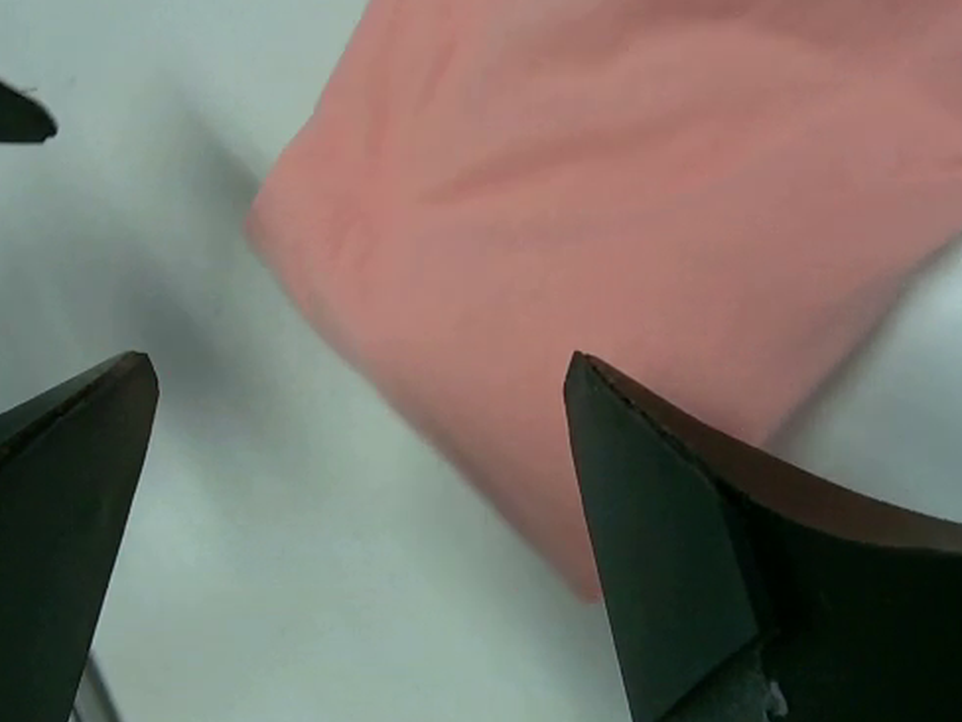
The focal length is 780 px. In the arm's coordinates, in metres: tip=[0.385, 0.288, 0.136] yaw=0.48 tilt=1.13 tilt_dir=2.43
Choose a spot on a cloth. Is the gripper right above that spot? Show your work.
Cloth: at (675, 85)
Going straight down, the gripper lands at: (612, 371)
Offset right in the picture ~ 0.029 m
Offset up in the picture ~ 0.080 m
Picture right, in the arm's axes = (cos(yaw), sin(yaw)) = (cos(0.48), sin(0.48)) = (0.887, 0.462)
Picture up, in the arm's axes = (-sin(yaw), cos(yaw)) = (-0.462, 0.887)
Move = offset right * picture right + offset up * picture up = 0.029 * (0.887, 0.462) + 0.080 * (-0.462, 0.887) = (-0.011, 0.084) m
Goal = tip + move = (0.385, 0.288) + (-0.011, 0.084) = (0.374, 0.372) m
Distance to move = sqrt((-0.011)**2 + 0.084**2) = 0.085 m
Lined up (within 0.02 m)? 0.085 >= 0.02, so no
